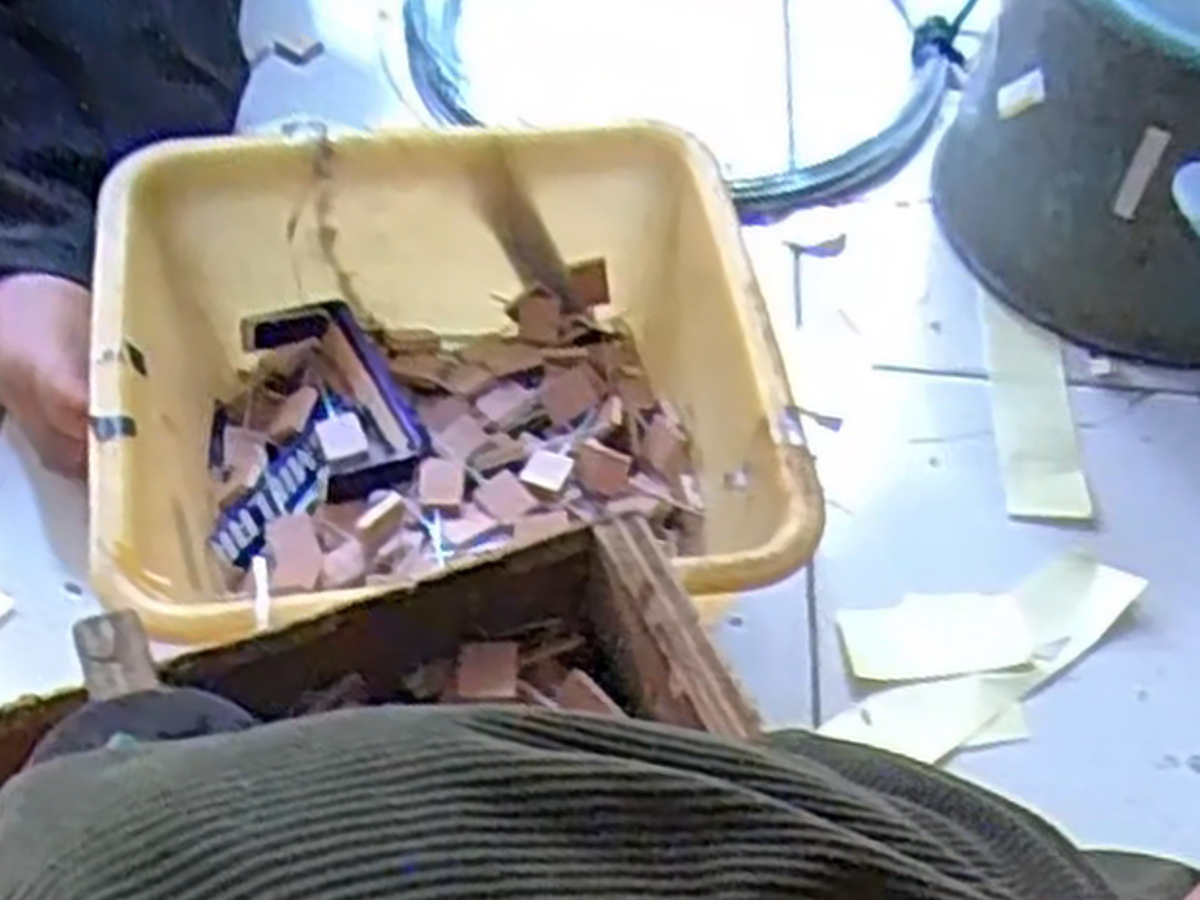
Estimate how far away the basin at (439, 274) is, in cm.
62.8
